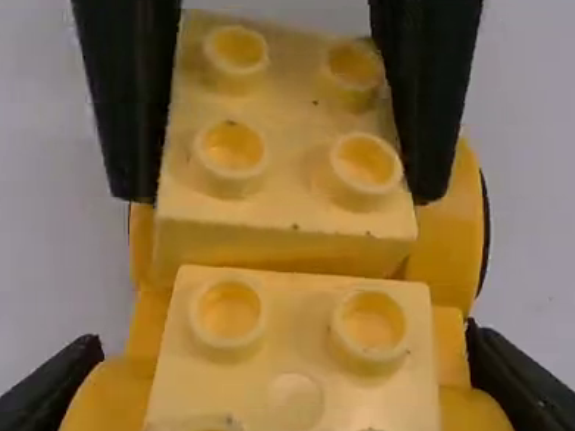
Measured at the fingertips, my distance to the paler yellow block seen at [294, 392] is 0.03 metres.
